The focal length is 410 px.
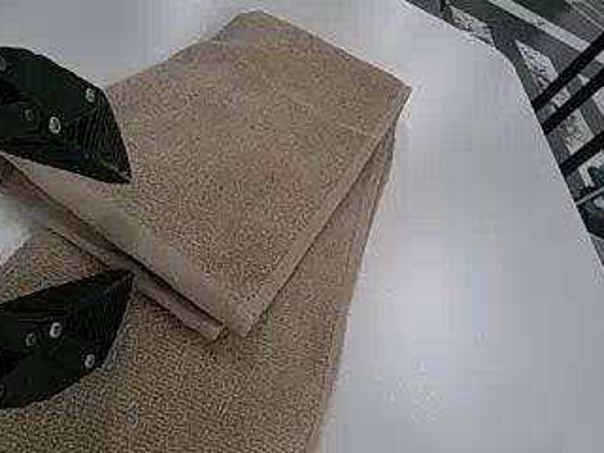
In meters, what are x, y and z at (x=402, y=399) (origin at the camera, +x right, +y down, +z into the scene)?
(0.055, 0.096, 0.231)

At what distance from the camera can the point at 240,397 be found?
0.605ft

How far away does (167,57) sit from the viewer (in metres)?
0.323

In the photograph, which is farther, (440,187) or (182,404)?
(440,187)

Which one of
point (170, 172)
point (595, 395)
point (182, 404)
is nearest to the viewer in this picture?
point (182, 404)

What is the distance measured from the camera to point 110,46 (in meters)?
0.302

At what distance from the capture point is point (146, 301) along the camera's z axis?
0.192m

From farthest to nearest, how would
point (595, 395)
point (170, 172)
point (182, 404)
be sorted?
point (595, 395), point (170, 172), point (182, 404)

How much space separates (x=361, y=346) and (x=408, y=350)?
33 mm

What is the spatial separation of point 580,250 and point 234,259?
35.9cm

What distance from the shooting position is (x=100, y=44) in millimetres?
298

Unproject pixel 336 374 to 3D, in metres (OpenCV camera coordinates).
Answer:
(0.018, 0.079, 0.220)

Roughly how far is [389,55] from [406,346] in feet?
1.235

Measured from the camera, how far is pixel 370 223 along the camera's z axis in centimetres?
30.2

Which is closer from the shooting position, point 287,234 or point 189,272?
point 189,272

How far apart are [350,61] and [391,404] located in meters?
0.297

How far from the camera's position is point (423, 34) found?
594 mm

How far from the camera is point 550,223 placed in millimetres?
415

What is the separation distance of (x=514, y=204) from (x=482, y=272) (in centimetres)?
12.0

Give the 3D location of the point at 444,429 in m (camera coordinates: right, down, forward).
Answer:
(0.078, 0.112, 0.231)

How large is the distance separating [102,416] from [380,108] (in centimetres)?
30.6

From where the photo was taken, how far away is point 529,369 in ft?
0.943

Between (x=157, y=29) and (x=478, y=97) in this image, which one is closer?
(x=157, y=29)
